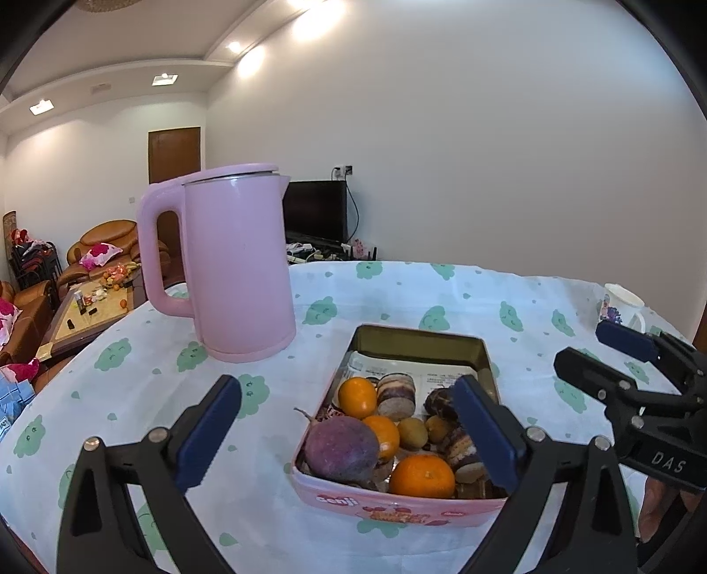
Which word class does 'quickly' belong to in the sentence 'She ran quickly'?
In that sentence, 'quickly' is an adverb.
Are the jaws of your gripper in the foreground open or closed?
They're open.
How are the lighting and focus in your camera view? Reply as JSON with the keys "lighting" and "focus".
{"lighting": "bright indoor lighting", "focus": "mostly clear"}
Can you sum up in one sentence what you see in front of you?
I see a pink kettle and a rectangular tin of fruit and other food on a table with a green-patterned white cloth, with a living area behind it and another gripper at the right.
How far back from the lens is the spot at pixel [567, 364]? A rough figure will do.
Roughly 11 centimetres
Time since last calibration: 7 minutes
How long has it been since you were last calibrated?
It has been 7 minutes since my last calibration.
